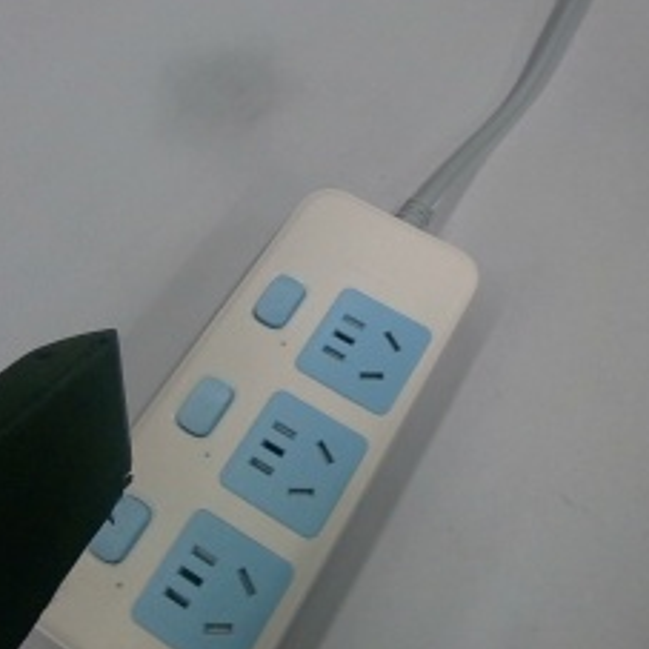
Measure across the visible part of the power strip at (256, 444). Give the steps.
Actual size ≈ 7.1 cm
Endpoints: (161, 390), (355, 502)
Size in pixels = √((355 − 161)² + (502 − 390)²) = 224 px
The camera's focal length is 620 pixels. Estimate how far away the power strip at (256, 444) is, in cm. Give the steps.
Distance from the camera = focal length × actual size / size in pixels = 620 × 7.1 / 224 = 19.7 cm
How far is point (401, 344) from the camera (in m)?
0.206
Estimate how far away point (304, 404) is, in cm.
19.7
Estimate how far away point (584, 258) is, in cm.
25.4
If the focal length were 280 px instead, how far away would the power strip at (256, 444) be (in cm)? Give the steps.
Distance from the camera = focal length × actual size / size in pixels = 280 × 7.1 / 224 = 8.9 cm
